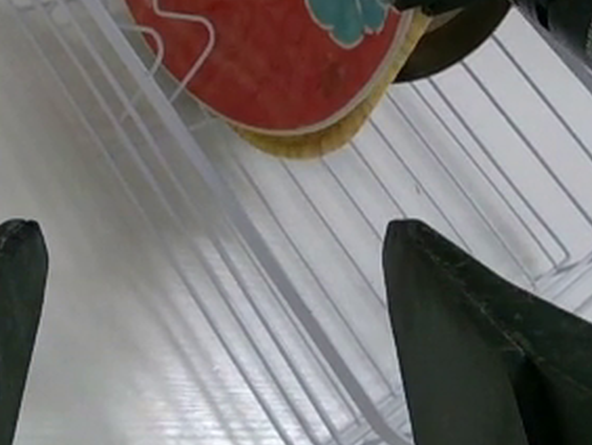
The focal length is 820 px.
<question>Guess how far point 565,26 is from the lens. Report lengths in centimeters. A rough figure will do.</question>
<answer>approx. 23 centimeters</answer>
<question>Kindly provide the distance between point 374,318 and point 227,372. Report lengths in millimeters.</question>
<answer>approx. 109 millimeters</answer>
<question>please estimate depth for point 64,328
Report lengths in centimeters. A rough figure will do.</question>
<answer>approx. 42 centimeters</answer>
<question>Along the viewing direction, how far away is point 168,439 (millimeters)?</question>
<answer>approx. 415 millimeters</answer>
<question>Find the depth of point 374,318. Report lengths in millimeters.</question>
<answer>approx. 513 millimeters</answer>
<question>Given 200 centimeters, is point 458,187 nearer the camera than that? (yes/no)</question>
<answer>yes</answer>
